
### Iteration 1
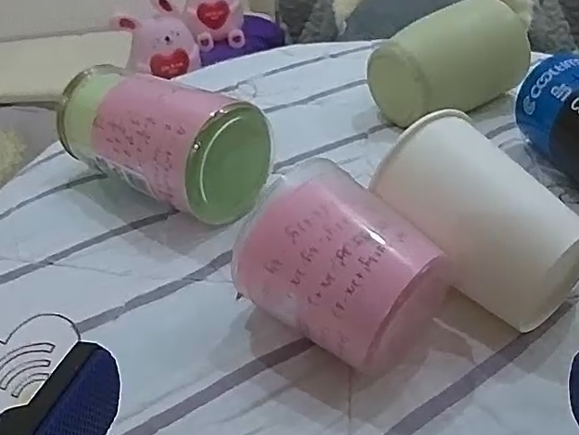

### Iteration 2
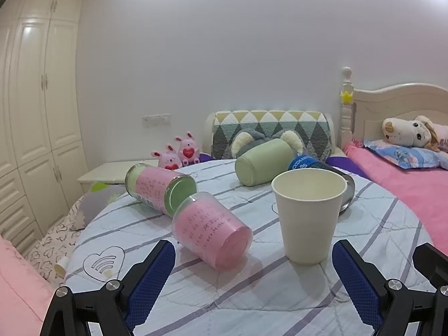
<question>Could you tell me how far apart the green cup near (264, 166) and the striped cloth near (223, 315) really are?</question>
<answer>27.4 cm</answer>
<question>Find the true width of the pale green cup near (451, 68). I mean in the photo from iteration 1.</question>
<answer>7.3 cm</answer>
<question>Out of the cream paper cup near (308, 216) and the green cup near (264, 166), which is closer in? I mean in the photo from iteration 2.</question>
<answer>the cream paper cup</answer>
